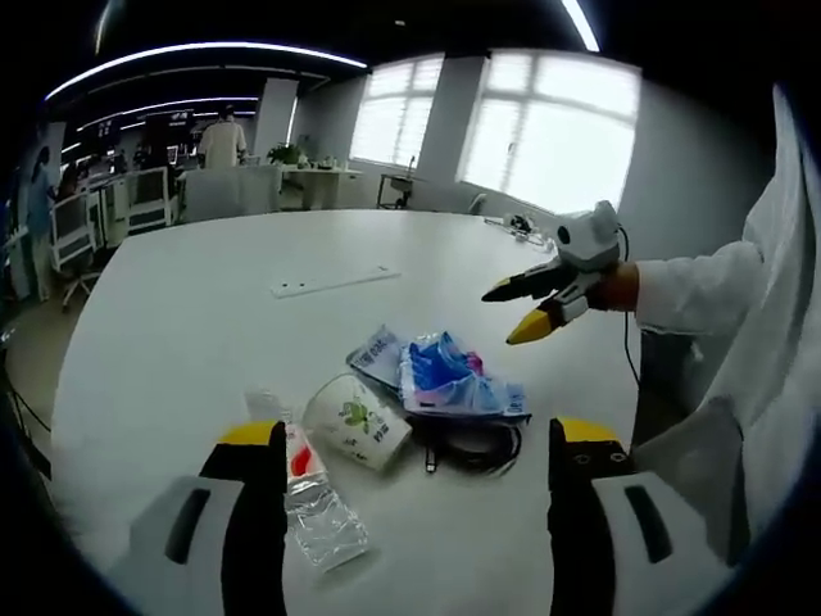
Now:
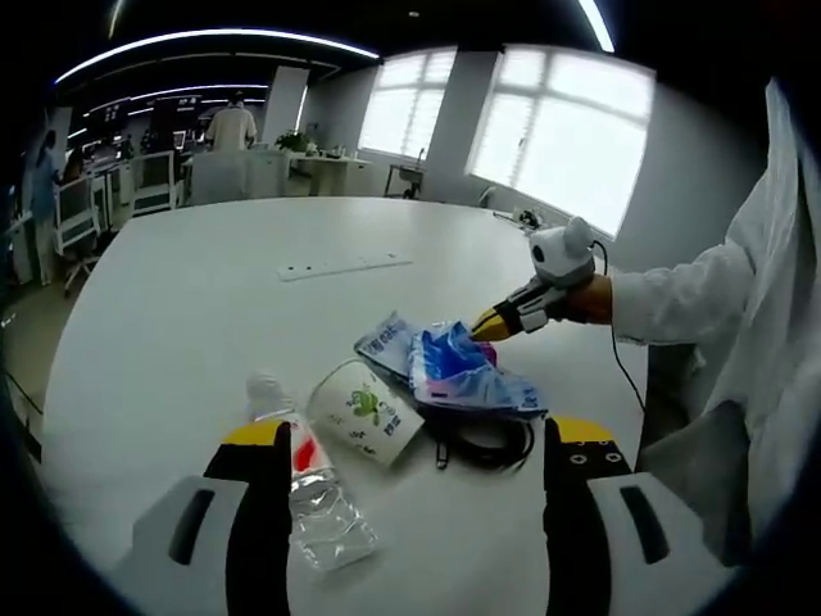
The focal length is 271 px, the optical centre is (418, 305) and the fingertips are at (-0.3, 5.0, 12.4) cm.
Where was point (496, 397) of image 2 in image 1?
[483, 404]
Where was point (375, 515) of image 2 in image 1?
[368, 517]
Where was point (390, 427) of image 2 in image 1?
[379, 435]
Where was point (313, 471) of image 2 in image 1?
[309, 476]
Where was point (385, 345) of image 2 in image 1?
[375, 358]
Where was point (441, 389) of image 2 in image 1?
[429, 399]
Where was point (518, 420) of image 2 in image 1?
[505, 425]
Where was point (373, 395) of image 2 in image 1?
[363, 406]
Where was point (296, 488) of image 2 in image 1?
[295, 492]
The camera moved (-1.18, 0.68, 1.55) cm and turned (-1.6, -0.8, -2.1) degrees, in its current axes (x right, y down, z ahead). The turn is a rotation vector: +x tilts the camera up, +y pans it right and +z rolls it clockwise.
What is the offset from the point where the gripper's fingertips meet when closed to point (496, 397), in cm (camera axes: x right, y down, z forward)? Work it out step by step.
Same point in image 1: (483, 404)
Lens distortion: too large to triangulate
Depth by eye ≈ 23.0 cm
Right of the camera ≈ 7.2 cm
Down from the camera ≈ 8.4 cm
From the fingertips = (right, down, depth) - fingertips = (7.2, 8.4, 23.0) - (-0.3, 5.0, 12.4) = (7.5, 3.4, 10.6) cm
Between the fingers? no
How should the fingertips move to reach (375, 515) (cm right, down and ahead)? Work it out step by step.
Same point in image 1: (368, 517)
Lens distortion: too large to triangulate
Depth by eye ≈ 16.4 cm
Right of the camera ≈ -3.4 cm
Down from the camera ≈ 16.5 cm
From the fingertips = (right, down, depth) - fingertips = (-3.4, 16.5, 16.4) - (-0.3, 5.0, 12.4) = (-3.1, 11.5, 4.0) cm
Between the fingers? no
